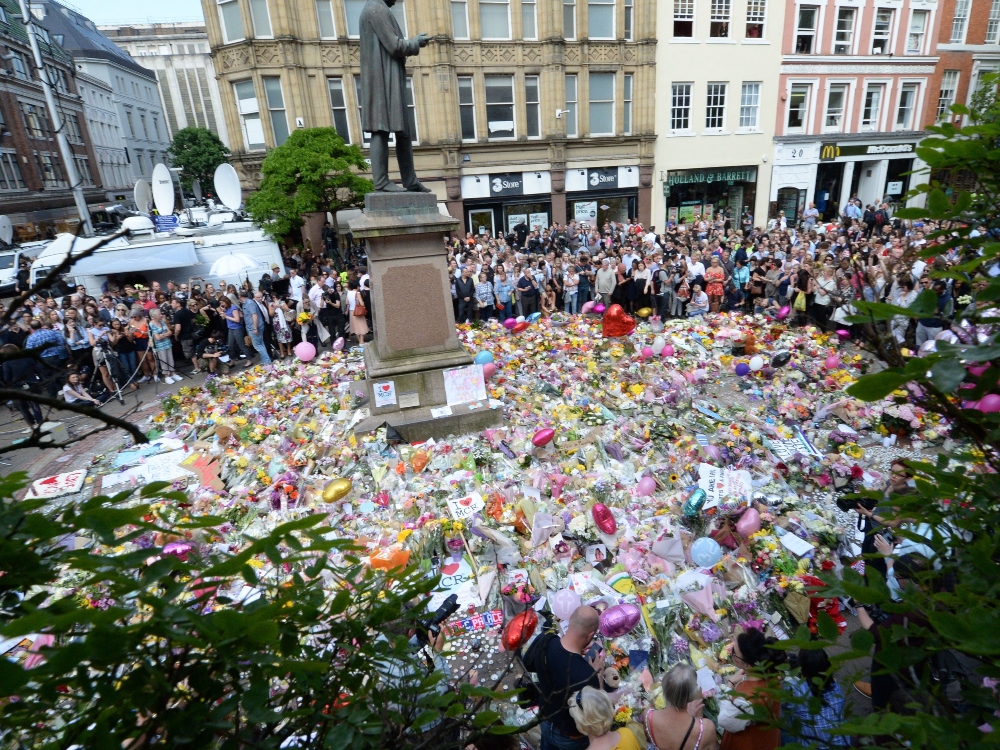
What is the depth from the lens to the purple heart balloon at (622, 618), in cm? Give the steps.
Edges: (599, 619), (641, 619)
Physical size across the line of sight ≈ 33.8 cm
Size in the image = 641 − 599 = 42 px
Focal length ≈ 570 px
Distance = focal length × physical size ÷ size in the image = 570 × 33.8 ÷ 42 = 458.7 cm
